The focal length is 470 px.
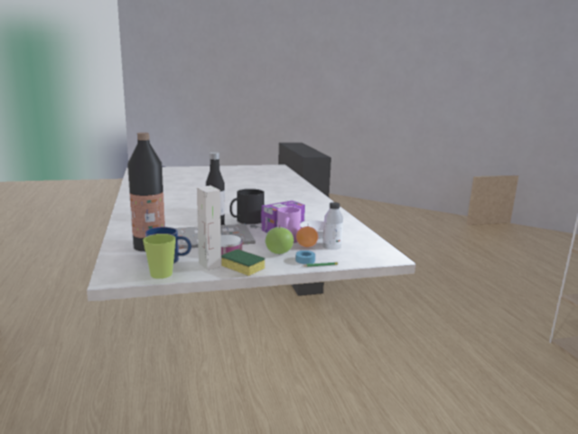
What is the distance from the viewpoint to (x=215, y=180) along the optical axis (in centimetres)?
142.4

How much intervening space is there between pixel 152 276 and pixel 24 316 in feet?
5.654

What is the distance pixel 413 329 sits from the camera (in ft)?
7.928

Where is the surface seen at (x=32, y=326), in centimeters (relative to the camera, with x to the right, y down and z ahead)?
(-127.6, 54.7, 232.6)

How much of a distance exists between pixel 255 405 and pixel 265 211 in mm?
861

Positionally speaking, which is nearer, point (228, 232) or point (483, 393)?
point (228, 232)

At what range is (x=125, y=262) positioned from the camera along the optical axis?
1.180 meters

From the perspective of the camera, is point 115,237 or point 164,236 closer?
point 164,236

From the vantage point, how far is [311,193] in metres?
1.932

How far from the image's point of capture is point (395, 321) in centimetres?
249.1

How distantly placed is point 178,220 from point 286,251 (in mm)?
457

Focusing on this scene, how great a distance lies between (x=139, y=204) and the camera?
1214mm

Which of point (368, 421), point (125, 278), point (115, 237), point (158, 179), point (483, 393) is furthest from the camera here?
point (483, 393)

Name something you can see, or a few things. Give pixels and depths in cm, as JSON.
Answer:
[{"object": "bottle", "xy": [332, 227], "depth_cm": 129.2}, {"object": "cup", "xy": [160, 255], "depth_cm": 107.0}, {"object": "sponge", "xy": [243, 262], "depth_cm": 112.7}, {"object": "box", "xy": [209, 227], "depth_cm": 112.3}]

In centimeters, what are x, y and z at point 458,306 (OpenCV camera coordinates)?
(97.4, 51.1, 268.2)

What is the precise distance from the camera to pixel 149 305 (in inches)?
101.46

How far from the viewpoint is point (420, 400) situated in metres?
1.890

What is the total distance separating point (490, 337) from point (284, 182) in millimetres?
1319
